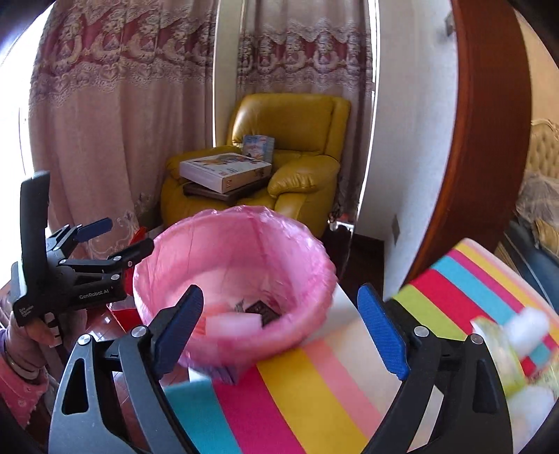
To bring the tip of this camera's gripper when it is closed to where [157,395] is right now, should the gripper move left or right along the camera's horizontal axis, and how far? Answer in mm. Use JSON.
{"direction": "left", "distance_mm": 36}

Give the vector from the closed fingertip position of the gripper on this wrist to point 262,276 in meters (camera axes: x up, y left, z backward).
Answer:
(-0.047, 0.034, -0.258)

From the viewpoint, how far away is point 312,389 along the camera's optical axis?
14.7 cm

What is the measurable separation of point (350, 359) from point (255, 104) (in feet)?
4.968

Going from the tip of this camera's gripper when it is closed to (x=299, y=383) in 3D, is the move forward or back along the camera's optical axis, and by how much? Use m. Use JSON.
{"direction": "forward", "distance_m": 0.024}

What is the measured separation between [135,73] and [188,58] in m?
0.435

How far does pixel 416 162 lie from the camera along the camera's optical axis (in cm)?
88.5

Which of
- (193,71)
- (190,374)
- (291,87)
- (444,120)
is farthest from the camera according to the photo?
(291,87)

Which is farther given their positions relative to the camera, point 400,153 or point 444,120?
point 400,153

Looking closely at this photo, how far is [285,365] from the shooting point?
169 mm

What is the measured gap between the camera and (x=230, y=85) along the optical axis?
54.28 inches

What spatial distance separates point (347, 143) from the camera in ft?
4.593

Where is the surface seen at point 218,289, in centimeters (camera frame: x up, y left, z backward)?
(-11.1, 11.8, -39.0)

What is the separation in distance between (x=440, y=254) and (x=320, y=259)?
1.673 feet

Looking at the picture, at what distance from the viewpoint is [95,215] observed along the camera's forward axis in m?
0.767

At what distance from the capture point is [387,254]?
48.76 inches

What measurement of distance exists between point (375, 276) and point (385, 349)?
1.364 m

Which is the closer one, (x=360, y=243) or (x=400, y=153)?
(x=400, y=153)

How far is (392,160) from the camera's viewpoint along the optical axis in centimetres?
118.0

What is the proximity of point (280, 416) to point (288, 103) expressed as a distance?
146.9 centimetres

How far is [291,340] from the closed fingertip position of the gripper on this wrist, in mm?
80

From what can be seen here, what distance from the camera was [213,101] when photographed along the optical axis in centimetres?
124.1

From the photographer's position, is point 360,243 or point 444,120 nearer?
point 444,120

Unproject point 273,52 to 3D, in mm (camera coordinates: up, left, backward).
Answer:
(1441, 61, -1292)

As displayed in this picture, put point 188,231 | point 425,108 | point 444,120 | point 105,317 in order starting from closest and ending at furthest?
point 188,231 → point 444,120 → point 425,108 → point 105,317

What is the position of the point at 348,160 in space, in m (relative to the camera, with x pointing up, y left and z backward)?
(0.517, -0.489, -1.459)

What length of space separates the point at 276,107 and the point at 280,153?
0.325 m
